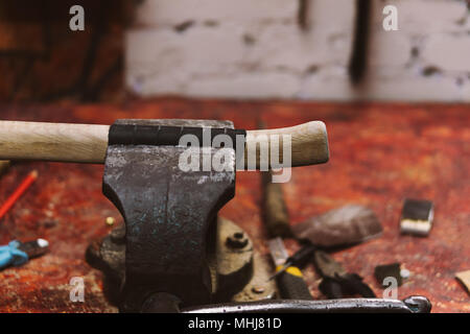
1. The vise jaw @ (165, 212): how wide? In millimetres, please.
107 mm
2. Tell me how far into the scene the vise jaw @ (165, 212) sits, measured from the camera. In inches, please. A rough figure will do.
28 in
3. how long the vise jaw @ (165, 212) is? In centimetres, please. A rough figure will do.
17 cm
